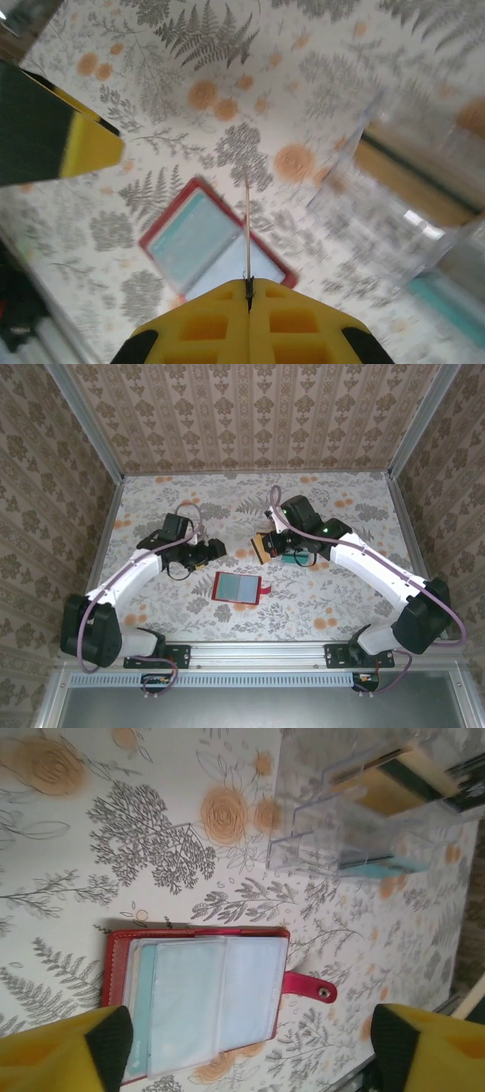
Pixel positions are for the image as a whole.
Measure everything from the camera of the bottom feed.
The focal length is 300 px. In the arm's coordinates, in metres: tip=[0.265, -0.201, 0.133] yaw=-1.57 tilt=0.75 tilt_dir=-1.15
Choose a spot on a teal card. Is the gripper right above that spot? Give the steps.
Teal card: at (378, 866)
Where the gripper would land: (133, 946)
Gap right in the picture ~ 0.232 m
Gap up in the picture ~ 0.041 m
Picture right, in the arm's axes = (cos(yaw), sin(yaw)) = (cos(-1.57), sin(-1.57)) = (0.001, -1.000)
Picture up, in the arm's axes = (-sin(yaw), cos(yaw)) = (1.000, 0.001)
Move = gap right * picture right + gap up * picture up = 0.232 * (0.001, -1.000) + 0.041 * (1.000, 0.001) = (0.041, -0.232) m
Target = tip + move = (0.265, -0.201) + (0.041, -0.232) = (0.306, -0.433) m
Length of the move = sqrt(0.041**2 + (-0.232)**2) = 0.236 m
Lined up (within 0.02 m)? 0.236 >= 0.02, so no
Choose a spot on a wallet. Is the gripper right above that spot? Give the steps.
Wallet: at (197, 1001)
Where the gripper would land: (133, 946)
Gap right in the picture ~ 0.042 m
Gap up in the picture ~ -0.049 m
Picture right, in the arm's axes = (cos(yaw), sin(yaw)) = (cos(-1.57), sin(-1.57)) = (0.001, -1.000)
Picture up, in the arm's axes = (-sin(yaw), cos(yaw)) = (1.000, 0.001)
Move = gap right * picture right + gap up * picture up = 0.042 * (0.001, -1.000) + (-0.049) * (1.000, 0.001) = (-0.049, -0.042) m
Target = tip + move = (0.265, -0.201) + (-0.049, -0.042) = (0.216, -0.243) m
Length of the move = sqrt((-0.049)**2 + (-0.042)**2) = 0.065 m
Lined up (within 0.02 m)? 0.065 >= 0.02, so no
